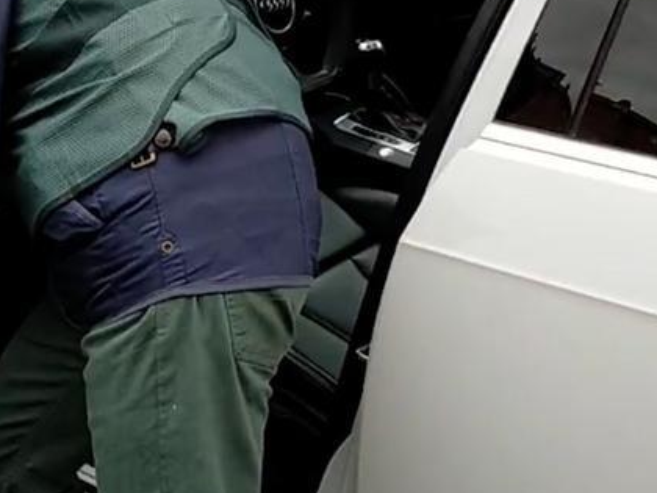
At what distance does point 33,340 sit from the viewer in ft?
6.03

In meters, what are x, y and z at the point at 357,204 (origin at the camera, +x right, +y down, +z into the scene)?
(0.05, -0.08, 2.47)

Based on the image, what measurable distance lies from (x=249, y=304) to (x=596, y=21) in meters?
0.48

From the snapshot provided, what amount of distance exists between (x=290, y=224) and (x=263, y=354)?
0.50 ft

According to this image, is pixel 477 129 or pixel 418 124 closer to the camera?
pixel 477 129

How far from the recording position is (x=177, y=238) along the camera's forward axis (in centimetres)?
150

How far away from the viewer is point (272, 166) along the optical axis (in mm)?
1577

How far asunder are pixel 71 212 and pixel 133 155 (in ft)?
0.32

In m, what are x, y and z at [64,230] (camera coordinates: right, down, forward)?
(-0.30, -0.02, 1.51)

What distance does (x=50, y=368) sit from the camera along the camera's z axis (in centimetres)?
182

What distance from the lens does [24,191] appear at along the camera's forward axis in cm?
155

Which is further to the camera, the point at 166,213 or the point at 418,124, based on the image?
the point at 418,124

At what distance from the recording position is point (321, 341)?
86.8 inches

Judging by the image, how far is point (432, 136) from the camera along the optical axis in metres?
1.55

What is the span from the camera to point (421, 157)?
155 cm

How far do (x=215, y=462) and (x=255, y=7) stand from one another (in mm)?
864

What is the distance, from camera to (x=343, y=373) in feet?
5.60

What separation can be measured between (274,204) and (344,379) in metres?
0.26

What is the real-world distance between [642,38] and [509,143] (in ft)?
0.56

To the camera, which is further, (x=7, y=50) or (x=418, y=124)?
(x=418, y=124)

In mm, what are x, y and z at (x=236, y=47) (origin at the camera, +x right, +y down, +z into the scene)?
(-107, -231, 1587)
